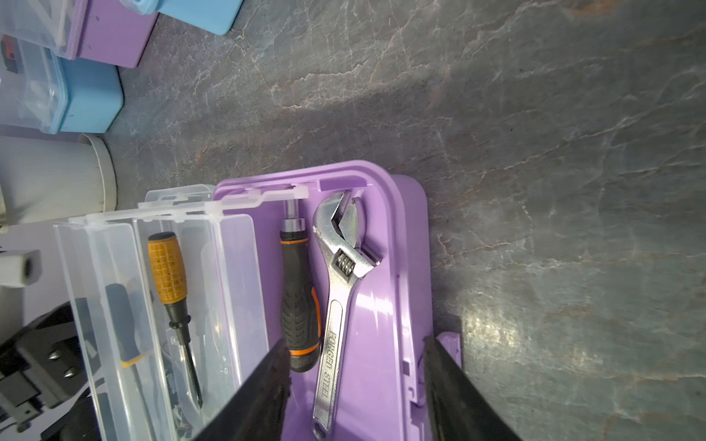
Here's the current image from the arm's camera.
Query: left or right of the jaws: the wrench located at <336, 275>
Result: Left
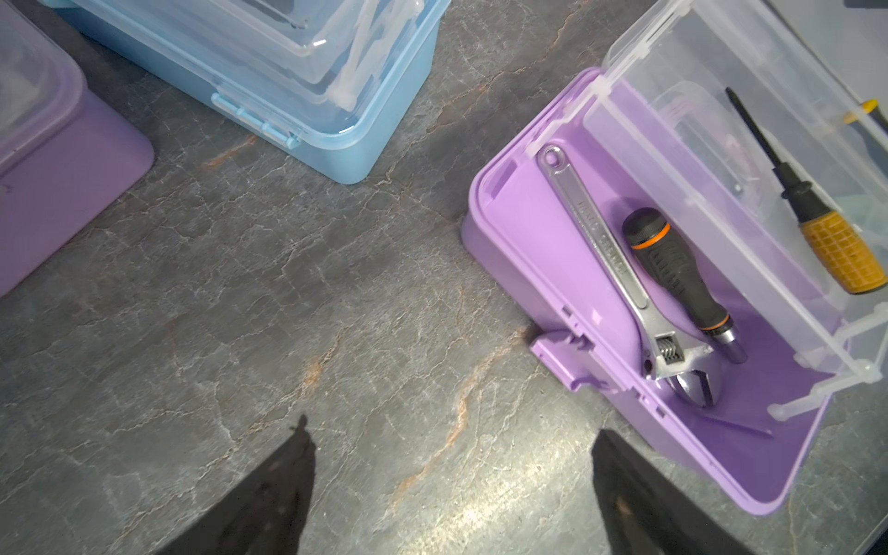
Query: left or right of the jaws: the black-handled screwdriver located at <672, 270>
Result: Right
